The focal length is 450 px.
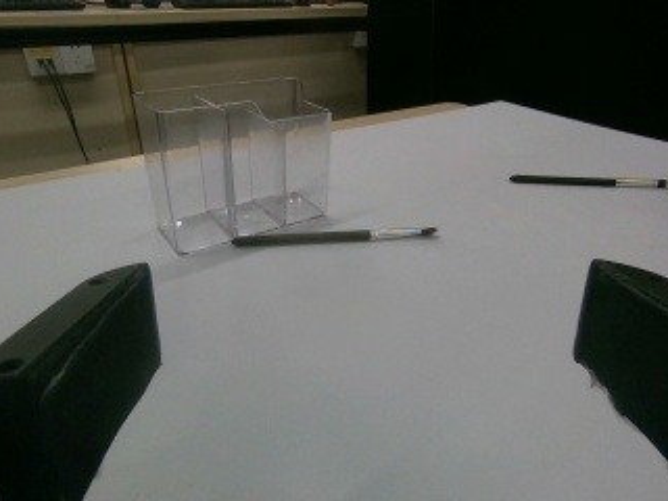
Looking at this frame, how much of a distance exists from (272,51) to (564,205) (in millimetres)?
1480

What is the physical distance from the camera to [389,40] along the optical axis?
144.4 cm

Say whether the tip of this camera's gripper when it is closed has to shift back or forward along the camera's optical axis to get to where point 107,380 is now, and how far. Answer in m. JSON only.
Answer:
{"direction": "back", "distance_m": 0.043}

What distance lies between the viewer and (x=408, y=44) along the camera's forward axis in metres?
1.476

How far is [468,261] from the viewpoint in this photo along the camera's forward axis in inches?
12.74

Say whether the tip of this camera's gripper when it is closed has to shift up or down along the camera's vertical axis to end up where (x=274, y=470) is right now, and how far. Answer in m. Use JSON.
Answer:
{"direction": "down", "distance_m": 0.082}

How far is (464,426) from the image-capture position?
204 millimetres

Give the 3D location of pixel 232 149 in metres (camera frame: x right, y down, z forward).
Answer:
(-0.067, -0.067, 0.297)

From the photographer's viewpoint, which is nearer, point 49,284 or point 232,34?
point 49,284

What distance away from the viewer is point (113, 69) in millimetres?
1342

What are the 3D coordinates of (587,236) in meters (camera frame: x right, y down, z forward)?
(0.200, -0.011, 0.361)

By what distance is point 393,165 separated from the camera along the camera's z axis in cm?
48.4

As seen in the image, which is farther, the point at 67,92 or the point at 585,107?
the point at 67,92

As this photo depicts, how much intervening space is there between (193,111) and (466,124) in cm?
45.1

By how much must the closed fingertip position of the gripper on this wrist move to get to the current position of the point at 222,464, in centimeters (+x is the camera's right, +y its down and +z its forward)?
(-5.2, 8.0, 7.0)

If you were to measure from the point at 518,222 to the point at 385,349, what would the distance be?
0.199m

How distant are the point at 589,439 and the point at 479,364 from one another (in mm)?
58

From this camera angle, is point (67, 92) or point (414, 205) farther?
point (67, 92)

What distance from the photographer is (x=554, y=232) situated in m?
0.366

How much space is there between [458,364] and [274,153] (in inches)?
7.28

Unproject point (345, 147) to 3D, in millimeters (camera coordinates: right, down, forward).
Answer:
(13, -121, 533)

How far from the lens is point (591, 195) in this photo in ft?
1.418

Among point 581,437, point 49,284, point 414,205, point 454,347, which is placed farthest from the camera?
point 414,205

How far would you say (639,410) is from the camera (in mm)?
74

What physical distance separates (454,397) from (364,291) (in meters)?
0.093

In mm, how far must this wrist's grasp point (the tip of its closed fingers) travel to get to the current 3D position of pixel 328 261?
204

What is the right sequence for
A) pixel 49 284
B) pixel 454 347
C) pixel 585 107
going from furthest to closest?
pixel 585 107
pixel 49 284
pixel 454 347
